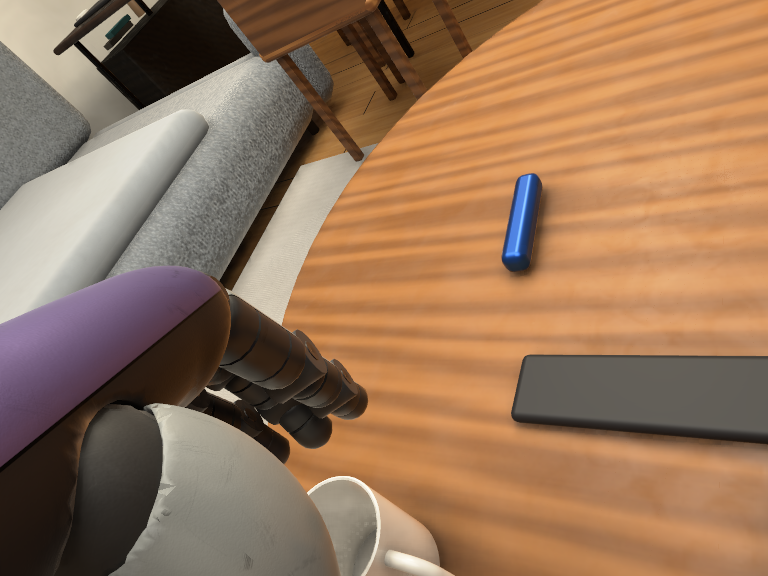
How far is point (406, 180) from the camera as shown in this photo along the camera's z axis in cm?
80.8

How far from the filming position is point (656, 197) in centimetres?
54.2

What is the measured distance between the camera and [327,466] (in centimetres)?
56.7

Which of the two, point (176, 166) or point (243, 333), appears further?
point (176, 166)

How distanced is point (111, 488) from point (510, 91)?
0.796 metres

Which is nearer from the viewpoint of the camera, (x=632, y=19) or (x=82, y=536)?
(x=82, y=536)

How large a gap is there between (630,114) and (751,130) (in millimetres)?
134

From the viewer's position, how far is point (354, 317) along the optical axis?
2.251ft

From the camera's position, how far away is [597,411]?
1.417ft

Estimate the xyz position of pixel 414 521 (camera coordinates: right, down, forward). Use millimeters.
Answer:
(24, 187, 443)

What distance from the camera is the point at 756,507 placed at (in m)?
0.353

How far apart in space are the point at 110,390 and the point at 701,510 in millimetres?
387

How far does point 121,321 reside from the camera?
0.466ft

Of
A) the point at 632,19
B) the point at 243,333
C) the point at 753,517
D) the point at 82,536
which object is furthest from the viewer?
the point at 632,19

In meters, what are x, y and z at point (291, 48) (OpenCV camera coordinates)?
(-0.255, -0.661, 1.527)

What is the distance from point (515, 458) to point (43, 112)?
298.3 centimetres

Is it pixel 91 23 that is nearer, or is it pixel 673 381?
pixel 673 381

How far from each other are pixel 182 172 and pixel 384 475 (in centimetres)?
145.4

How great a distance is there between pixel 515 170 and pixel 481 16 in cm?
162.8

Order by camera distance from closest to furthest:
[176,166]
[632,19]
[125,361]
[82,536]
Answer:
[82,536] < [125,361] < [632,19] < [176,166]

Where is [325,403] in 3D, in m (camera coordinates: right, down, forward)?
(-0.032, 0.063, 0.304)

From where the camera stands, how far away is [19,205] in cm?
230.5

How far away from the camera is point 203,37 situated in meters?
3.190
